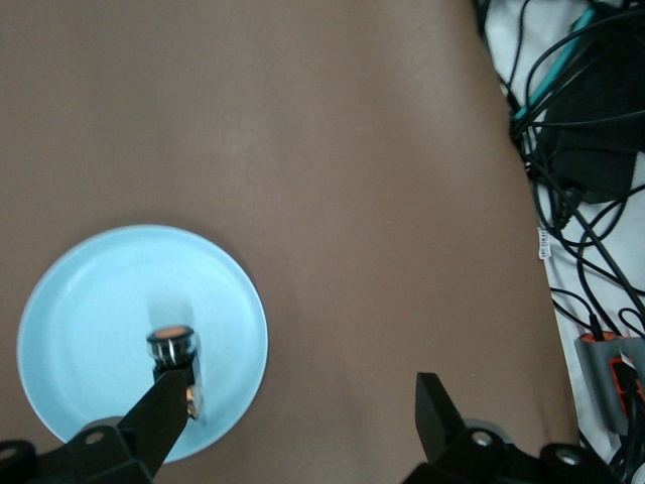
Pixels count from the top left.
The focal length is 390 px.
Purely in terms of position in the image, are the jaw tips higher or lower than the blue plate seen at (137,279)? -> lower
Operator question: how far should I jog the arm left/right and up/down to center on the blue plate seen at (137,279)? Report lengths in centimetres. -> 14.3 to the left, 2.1 up
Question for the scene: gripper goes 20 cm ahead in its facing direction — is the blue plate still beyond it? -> no
